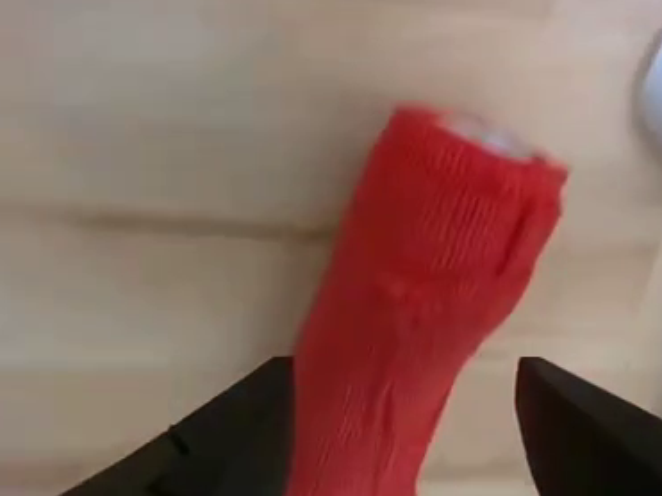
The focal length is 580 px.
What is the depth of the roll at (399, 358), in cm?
14.0
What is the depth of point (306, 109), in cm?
13.2
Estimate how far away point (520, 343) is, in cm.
17.3
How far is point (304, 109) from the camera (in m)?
0.132
